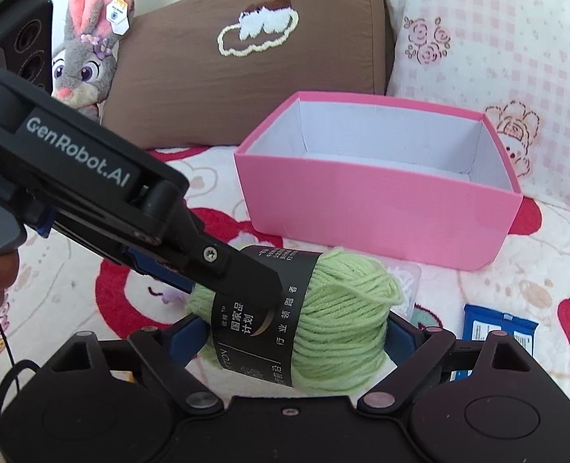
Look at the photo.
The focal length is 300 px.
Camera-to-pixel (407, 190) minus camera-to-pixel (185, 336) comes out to 0.143 m.
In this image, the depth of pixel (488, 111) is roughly 0.332 m.
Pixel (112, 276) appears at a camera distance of 0.327 m.
